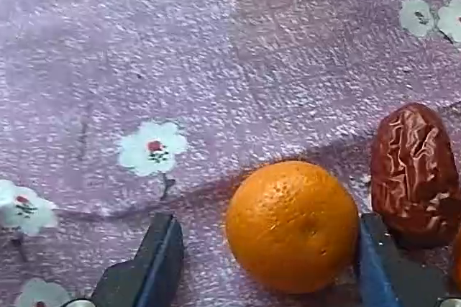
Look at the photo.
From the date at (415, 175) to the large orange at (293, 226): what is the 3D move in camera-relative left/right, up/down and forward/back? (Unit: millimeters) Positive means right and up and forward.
-36, -9, -17
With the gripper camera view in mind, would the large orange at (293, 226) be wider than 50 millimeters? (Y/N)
N
